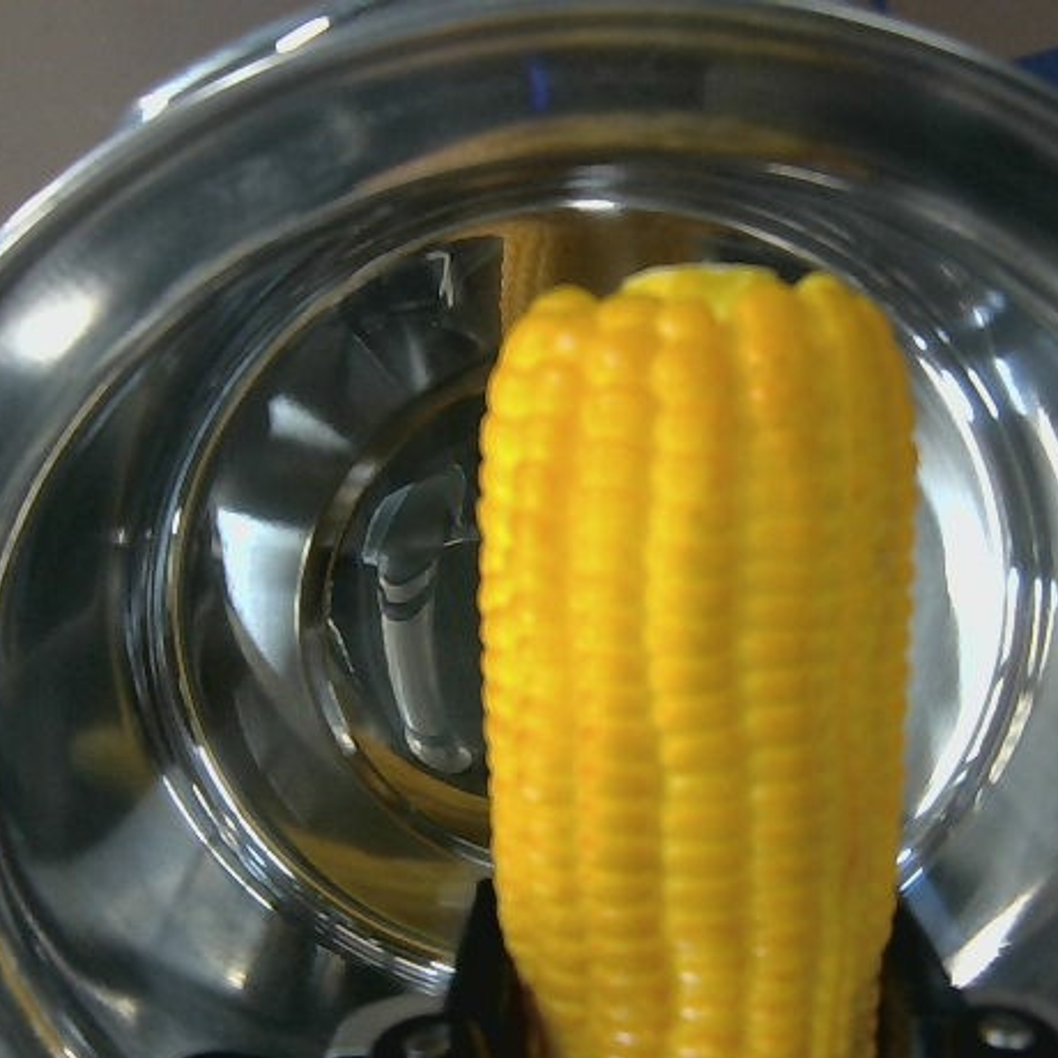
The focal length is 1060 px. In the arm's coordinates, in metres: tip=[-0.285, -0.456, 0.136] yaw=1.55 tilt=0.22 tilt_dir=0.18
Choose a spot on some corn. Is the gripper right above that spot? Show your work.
Corn: pixel (700, 484)
Spot straight below the gripper: (670, 886)
Offset right in the image ≈ -0.003 m
Offset up in the image ≈ 0.079 m
Image right, in the arm's axes = (cos(yaw), sin(yaw)) = (cos(1.55), sin(1.55)) = (0.021, 1.000)
Image up, in the arm's axes = (-sin(yaw), cos(yaw)) = (-1.000, 0.021)
Move = offset right × image right + offset up × image up = -0.003 × (0.021, 1.000) + 0.079 × (-1.000, 0.021) = (-0.079, -0.001) m
New position = tip + move = (-0.285, -0.456) + (-0.079, -0.001) = (-0.364, -0.457) m
Length of the move = √((-0.079)² + (-0.001)²) = 0.079 m
Lined up (within 0.02 m)? 0.079 ≥ 0.02, so no
